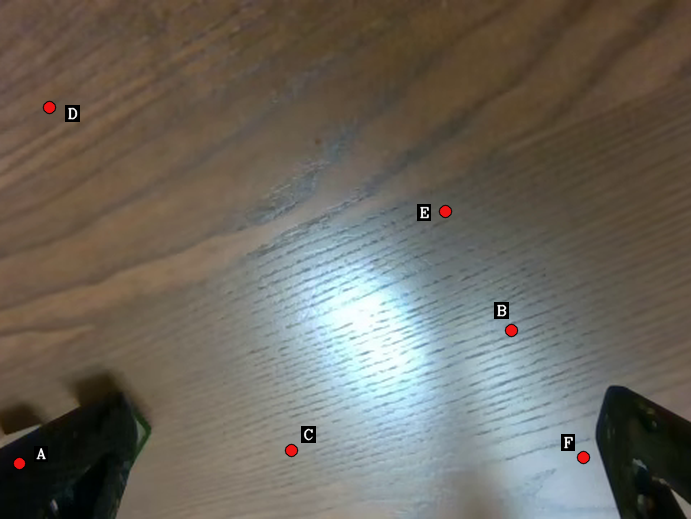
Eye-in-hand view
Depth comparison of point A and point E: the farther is point E.
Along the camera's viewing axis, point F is 25.0 cm out.
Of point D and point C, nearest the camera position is point D.
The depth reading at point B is 22.0 cm.
